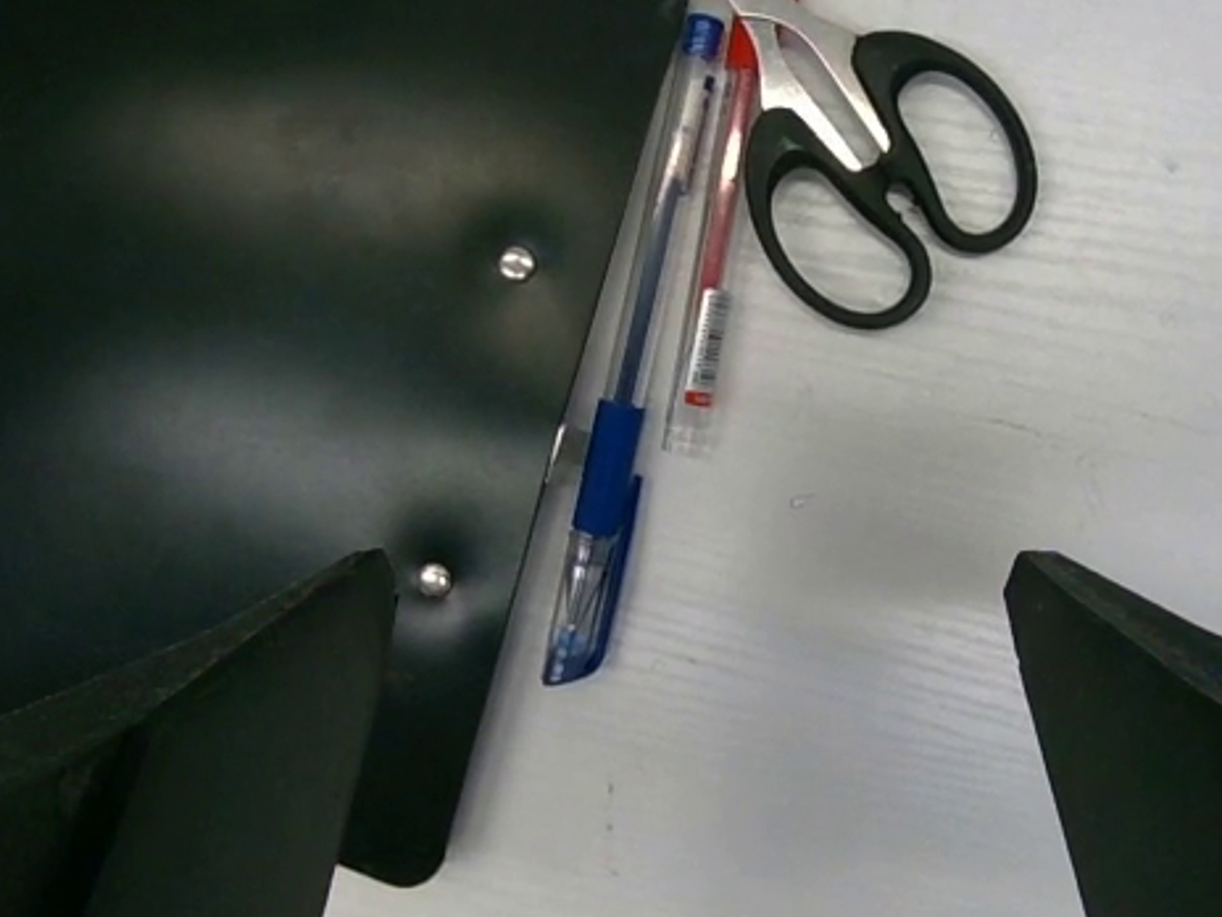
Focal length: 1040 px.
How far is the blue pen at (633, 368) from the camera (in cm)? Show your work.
True size ≈ 14.7 cm
Edges: (572, 680), (703, 16)
Size in the image = √((703 - 572)² + (680 - 16)²) = 677 px
Depth = focal length · true size / size in the image = 1040 · 14.7 / 677 = 22.6 cm
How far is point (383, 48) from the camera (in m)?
0.227
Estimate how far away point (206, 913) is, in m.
0.095
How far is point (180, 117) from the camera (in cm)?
23.3
